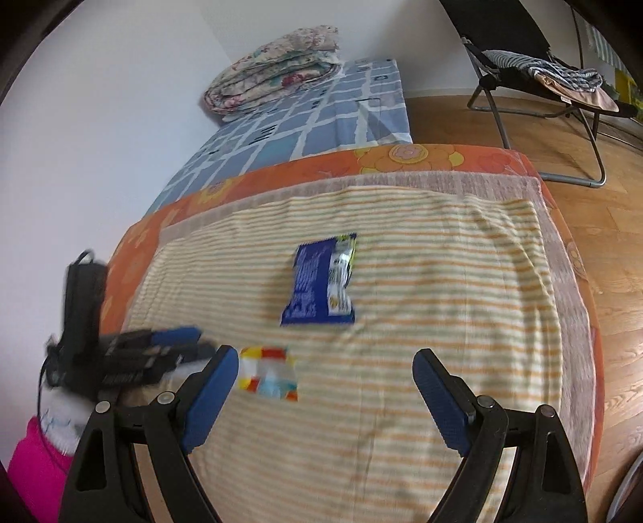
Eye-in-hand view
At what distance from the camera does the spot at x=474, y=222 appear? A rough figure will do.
~21 centimetres.
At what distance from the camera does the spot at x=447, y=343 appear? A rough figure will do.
~17 centimetres.
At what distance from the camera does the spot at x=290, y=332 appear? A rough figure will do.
~22 centimetres.
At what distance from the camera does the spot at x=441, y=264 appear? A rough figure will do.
~20 centimetres.
